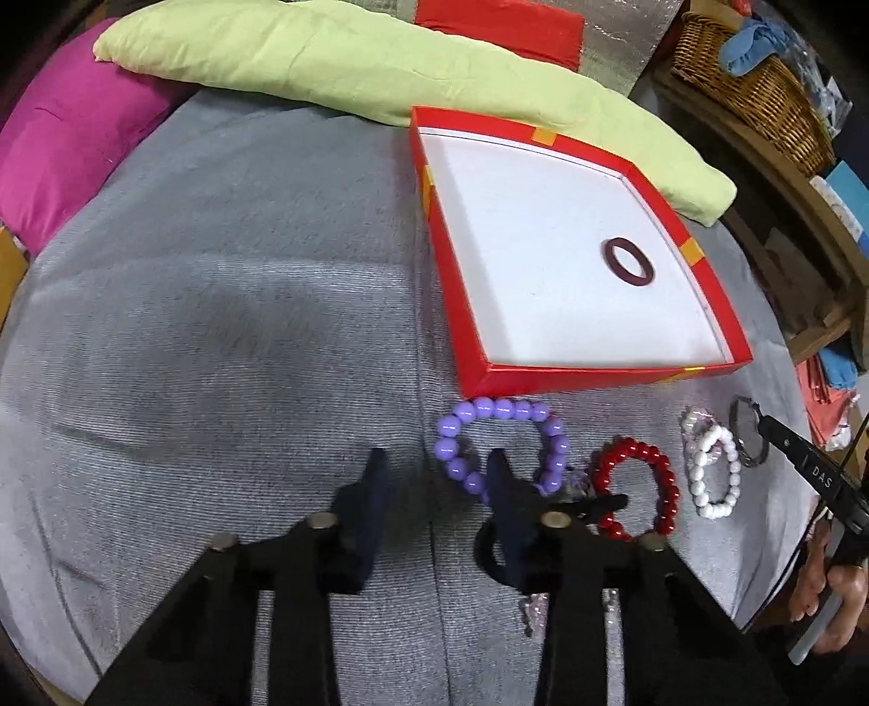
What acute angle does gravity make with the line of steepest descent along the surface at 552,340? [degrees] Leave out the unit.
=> 88
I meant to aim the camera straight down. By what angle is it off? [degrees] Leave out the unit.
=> 33
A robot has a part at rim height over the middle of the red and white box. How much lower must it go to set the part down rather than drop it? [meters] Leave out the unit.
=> 0.023
